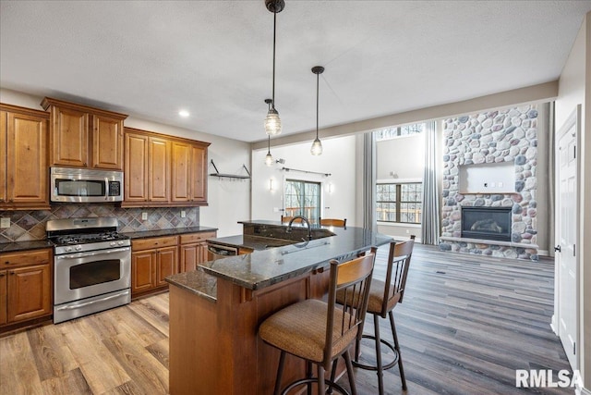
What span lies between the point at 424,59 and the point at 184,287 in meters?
2.73

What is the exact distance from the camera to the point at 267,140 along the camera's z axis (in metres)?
5.74

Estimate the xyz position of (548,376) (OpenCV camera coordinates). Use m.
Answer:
(2.06, 1.46, 2.23)

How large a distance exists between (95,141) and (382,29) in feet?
11.7

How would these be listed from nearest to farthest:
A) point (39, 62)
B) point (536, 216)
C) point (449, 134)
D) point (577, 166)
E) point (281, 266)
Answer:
point (281, 266) → point (577, 166) → point (39, 62) → point (536, 216) → point (449, 134)

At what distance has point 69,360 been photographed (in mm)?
2410

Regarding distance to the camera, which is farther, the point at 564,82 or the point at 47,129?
the point at 47,129

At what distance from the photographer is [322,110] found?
3.93m

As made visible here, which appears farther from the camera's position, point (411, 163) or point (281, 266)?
point (411, 163)

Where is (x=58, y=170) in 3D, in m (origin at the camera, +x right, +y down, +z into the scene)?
(-2.79, -0.32, 3.22)

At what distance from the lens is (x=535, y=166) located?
21.2ft

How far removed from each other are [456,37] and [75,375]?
13.4ft

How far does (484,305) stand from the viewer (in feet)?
12.1

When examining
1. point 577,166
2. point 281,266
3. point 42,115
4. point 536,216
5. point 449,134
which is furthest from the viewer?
point 449,134

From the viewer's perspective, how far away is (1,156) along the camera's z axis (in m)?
2.92

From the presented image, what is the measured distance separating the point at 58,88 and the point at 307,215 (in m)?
5.98

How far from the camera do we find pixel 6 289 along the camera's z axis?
2801 mm

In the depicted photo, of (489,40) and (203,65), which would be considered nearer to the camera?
(489,40)

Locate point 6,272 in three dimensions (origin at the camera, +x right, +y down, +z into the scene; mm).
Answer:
(-2965, 766, 2797)

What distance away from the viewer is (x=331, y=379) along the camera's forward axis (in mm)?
2018

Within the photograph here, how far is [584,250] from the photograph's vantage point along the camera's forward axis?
1966 millimetres

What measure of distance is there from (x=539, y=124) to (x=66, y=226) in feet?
31.3

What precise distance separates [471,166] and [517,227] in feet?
5.97
